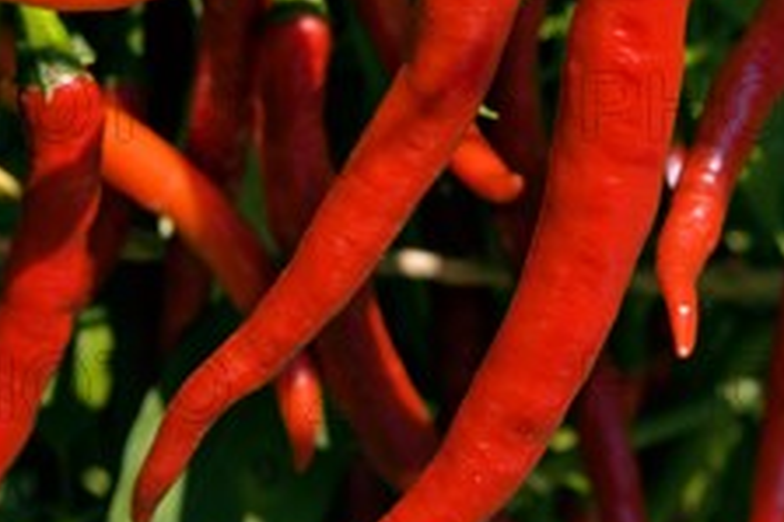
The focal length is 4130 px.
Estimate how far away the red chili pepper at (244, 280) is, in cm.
58.0
